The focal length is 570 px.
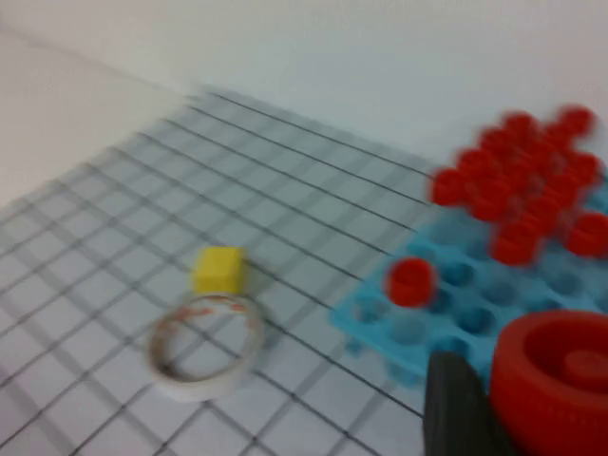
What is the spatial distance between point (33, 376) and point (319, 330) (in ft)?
0.74

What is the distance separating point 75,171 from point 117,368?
1.009 ft

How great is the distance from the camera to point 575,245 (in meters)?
0.37

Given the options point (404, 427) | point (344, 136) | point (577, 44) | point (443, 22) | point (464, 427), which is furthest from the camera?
point (344, 136)

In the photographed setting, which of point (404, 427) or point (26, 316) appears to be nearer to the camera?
point (404, 427)

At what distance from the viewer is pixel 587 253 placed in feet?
1.20

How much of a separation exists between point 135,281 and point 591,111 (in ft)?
1.35

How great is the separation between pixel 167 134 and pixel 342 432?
46.3 centimetres

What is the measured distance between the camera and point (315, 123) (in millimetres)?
699

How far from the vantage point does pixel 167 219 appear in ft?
1.92

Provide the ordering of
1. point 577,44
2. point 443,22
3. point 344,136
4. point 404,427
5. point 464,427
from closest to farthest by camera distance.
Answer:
1. point 464,427
2. point 404,427
3. point 577,44
4. point 443,22
5. point 344,136

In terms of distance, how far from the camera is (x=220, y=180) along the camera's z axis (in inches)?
24.83

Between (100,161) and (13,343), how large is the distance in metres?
0.27

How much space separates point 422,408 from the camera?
1.285 feet

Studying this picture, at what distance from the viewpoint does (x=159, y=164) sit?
0.67m

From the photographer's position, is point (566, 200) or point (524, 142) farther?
point (524, 142)

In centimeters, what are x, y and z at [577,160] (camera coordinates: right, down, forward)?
(20.2, -5.5, 41.8)

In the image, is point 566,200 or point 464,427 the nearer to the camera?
point 464,427

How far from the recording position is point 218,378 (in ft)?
1.35

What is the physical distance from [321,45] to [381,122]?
106 millimetres

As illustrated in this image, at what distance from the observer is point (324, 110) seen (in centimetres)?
68.2

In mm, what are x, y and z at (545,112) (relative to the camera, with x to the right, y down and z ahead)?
(216, -107, 502)

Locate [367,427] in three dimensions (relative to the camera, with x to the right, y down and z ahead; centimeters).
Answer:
(4.7, 12.9, 38.5)
